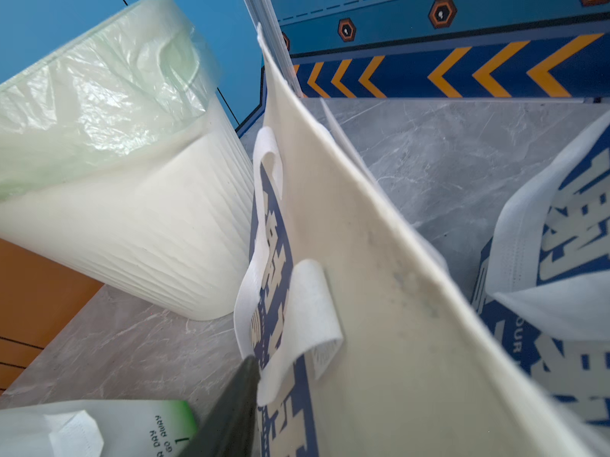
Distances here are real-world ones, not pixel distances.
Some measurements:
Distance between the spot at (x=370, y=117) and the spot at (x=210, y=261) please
41.8 centimetres.
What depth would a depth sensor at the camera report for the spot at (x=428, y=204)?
35.6 centimetres.
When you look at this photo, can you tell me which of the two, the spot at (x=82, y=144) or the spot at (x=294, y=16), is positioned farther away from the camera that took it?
The spot at (x=294, y=16).
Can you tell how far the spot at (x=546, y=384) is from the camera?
12.0 centimetres.
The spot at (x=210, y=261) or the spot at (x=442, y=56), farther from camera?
The spot at (x=442, y=56).
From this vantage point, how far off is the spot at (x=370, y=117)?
52.2 centimetres.
